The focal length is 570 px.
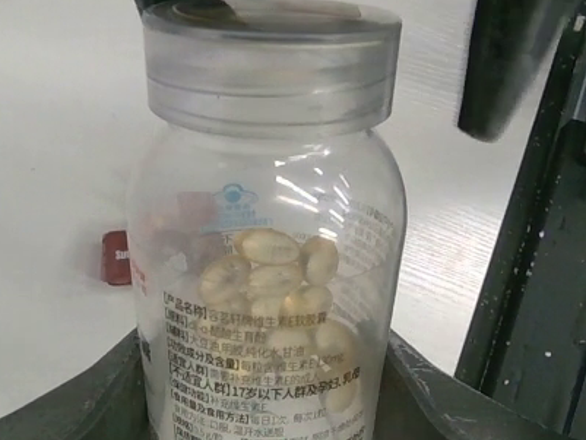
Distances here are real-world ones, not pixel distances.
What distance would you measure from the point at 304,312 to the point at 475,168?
391 mm

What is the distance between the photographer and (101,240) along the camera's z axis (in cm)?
43.0

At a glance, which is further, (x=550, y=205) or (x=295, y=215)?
(x=550, y=205)

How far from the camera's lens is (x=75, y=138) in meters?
0.448

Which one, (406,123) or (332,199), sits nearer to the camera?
(332,199)

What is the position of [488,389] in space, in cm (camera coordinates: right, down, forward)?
(14.3, 12.4, 41.3)

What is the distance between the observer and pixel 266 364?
95mm

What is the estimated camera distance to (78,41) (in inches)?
18.41

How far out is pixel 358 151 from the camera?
3.58 inches

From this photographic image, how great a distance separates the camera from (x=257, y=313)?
90 millimetres

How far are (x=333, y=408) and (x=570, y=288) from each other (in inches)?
15.09

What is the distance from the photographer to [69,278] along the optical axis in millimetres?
422

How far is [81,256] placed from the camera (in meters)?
0.427

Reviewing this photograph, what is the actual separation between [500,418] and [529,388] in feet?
1.211

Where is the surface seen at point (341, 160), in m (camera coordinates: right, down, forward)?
(0.007, -0.009, 0.088)

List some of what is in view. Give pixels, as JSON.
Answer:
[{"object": "clear bottle", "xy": [269, 174]}]

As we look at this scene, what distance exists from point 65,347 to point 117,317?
44 mm
